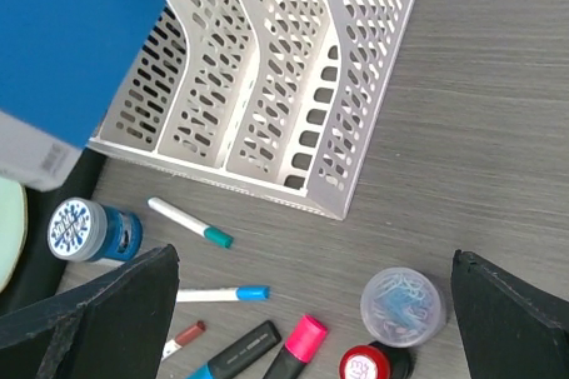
1. When the red-lidded bottle at pixel 374,368 is dragged toward the photo's centre, which side of it leads, left or right?
Left
2. In a selfie-style mirrored version of this photo, is the red-lidded bottle at pixel 374,368 on the right side?
No
